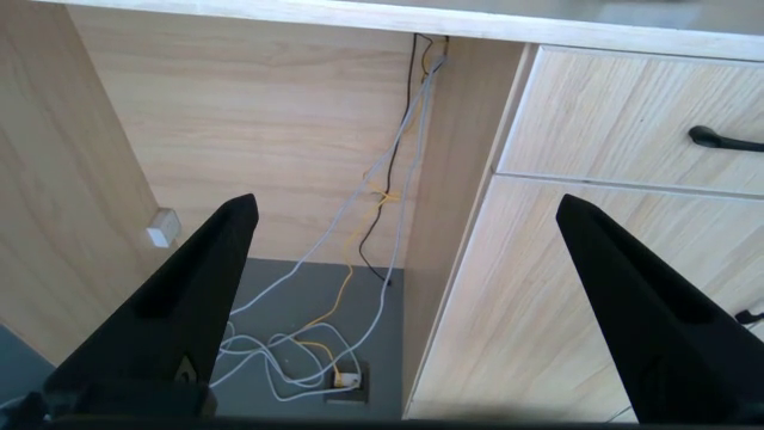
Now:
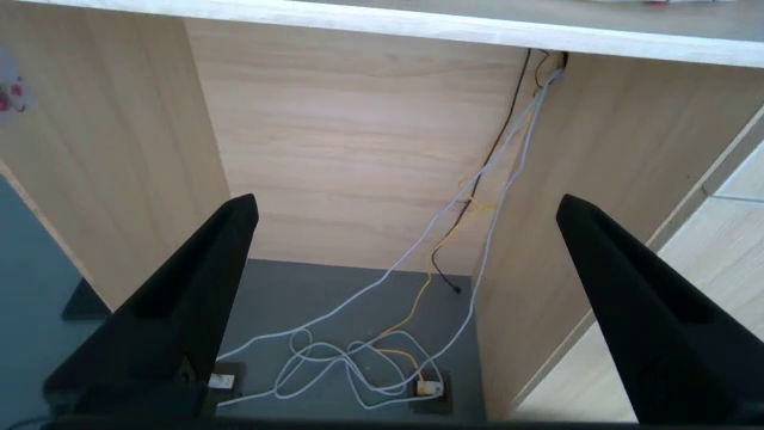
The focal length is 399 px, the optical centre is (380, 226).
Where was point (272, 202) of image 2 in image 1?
[193, 195]
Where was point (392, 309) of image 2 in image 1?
[319, 302]
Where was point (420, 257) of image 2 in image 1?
[350, 250]
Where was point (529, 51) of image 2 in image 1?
[414, 38]
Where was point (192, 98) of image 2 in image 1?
[88, 89]
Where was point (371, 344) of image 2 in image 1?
[293, 337]
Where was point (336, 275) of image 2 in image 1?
[268, 268]
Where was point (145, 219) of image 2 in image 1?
[22, 207]
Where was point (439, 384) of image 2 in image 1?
[357, 375]
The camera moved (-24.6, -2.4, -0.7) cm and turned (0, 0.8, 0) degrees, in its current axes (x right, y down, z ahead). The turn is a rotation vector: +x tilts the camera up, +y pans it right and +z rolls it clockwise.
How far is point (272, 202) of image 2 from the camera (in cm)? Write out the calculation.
In image 1: (193, 195)
Lens distortion: small
Without the rotation = (193, 195) rotated by (0, -0.8, 0) degrees = (186, 195)
Disparity in x = 186 − 272 = -86 px
Pixels from centre = 186 − 380 = -194 px
Depth = (focal length × move right − pixels from centre × move ahead) / disparity = (399 × (-24.6) − (-194) × (-0.7)) / (-86) = (-9815.4 − 135.8) / (-86) = -9951.2 / (-86) = 115.7 cm
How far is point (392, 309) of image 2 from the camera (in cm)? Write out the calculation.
In image 1: (319, 302)
Lens distortion: small
Without the rotation = (319, 302) rotated by (0, -0.8, 0) degrees = (313, 302)
Disparity in x = 313 − 392 = -79 px
Pixels from centre = 313 − 380 = -67 px
Depth = (focal length × move right − pixels from centre × move ahead) / disparity = (399 × (-24.6) − (-67) × (-0.7)) / (-79) = (-9815.4 − 46.9) / (-79) = -9862.3 / (-79) = 124.8 cm
